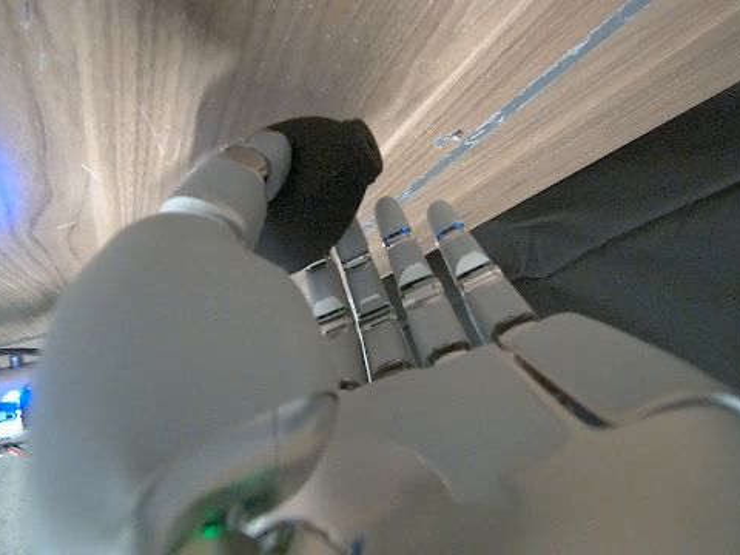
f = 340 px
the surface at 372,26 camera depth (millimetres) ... 154
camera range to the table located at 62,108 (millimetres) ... 136
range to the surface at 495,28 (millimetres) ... 182
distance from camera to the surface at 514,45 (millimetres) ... 199
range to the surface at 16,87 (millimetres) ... 122
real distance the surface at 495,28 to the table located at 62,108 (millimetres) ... 203
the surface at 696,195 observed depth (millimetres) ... 403
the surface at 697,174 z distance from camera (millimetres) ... 398
